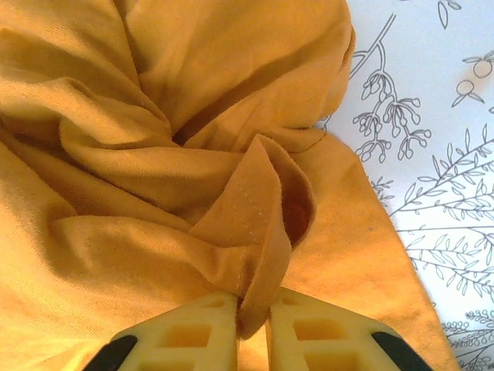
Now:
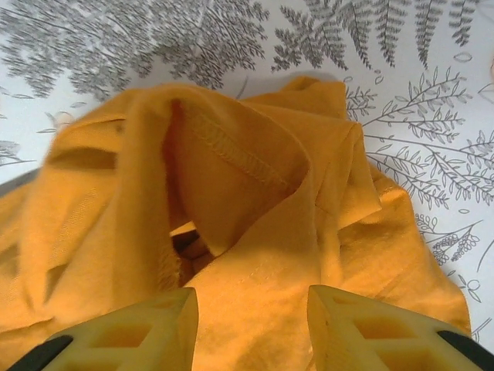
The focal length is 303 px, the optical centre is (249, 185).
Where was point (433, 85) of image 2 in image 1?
out of view
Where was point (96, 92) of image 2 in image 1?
out of view
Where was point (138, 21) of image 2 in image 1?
out of view
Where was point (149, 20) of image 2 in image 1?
out of view
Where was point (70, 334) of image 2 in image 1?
on the gripper
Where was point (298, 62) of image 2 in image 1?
out of view
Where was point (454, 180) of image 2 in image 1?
out of view
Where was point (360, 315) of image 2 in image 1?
on the gripper
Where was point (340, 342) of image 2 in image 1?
on the gripper
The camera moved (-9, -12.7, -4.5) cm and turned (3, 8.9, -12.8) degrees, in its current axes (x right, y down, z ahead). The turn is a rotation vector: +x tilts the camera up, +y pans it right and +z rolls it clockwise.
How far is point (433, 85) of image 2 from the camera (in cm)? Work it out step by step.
Same point in image 1: out of view, so can't triangulate
Depth ≈ 16.2 cm
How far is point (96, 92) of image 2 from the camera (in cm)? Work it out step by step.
Same point in image 1: out of view, so can't triangulate
Depth ≈ 16.4 cm
